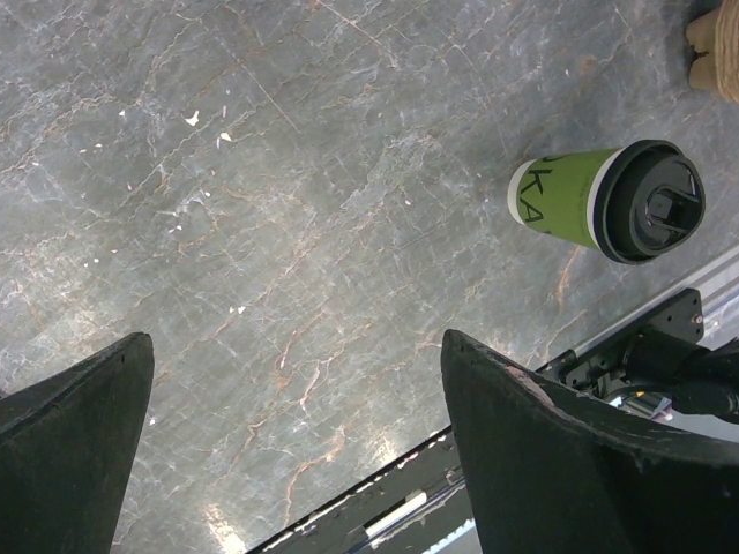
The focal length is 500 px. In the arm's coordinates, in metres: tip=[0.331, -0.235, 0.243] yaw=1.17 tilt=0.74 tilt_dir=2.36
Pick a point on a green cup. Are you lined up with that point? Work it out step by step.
Green cup: pixel (614, 199)
Spot straight below the gripper: (194, 242)
Error right in the image ~ 0.274 m
Error up in the image ~ 0.031 m
Image right, in the arm's axes = (cos(yaw), sin(yaw)) = (cos(1.17), sin(1.17)) = (0.390, 0.921)
Image up, in the arm's axes = (-sin(yaw), cos(yaw)) = (-0.921, 0.390)
Move = error right * image right + error up * image up = 0.274 * (0.390, 0.921) + 0.031 * (-0.921, 0.390) = (0.078, 0.264) m
Target = tip + move = (0.331, -0.235) + (0.078, 0.264) = (0.409, 0.029) m
Length of the move = sqrt(0.078**2 + 0.264**2) = 0.275 m
Lined up (within 0.02 m)? 0.275 >= 0.02, so no
